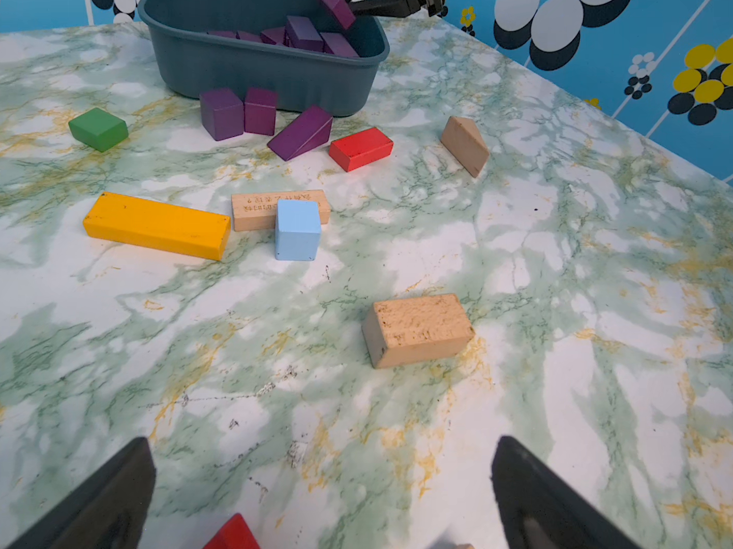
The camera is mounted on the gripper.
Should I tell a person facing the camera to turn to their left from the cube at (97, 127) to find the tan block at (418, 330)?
Yes.
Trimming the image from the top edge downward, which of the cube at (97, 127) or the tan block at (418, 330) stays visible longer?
The tan block.
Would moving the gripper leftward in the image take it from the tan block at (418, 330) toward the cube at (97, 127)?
Yes.
